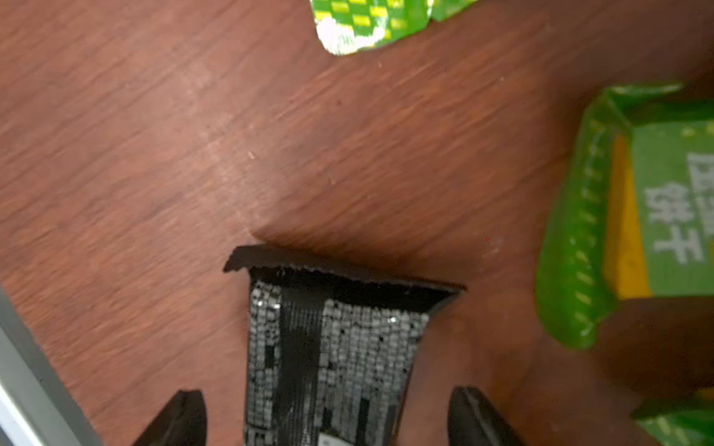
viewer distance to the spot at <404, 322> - 95 millimetres
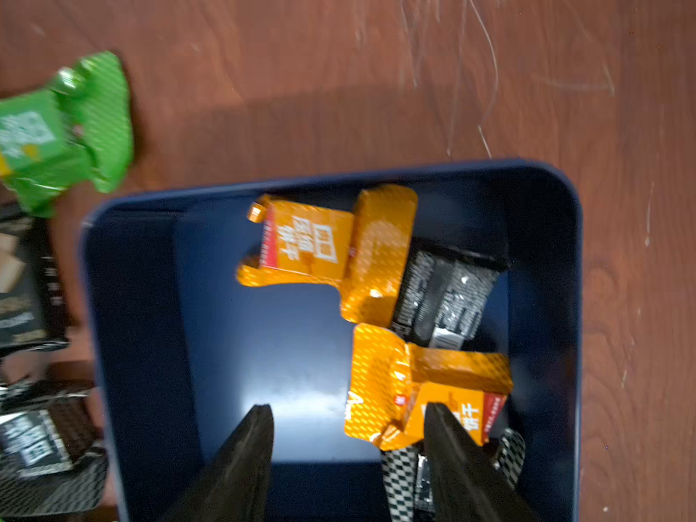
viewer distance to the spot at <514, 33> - 148 millimetres
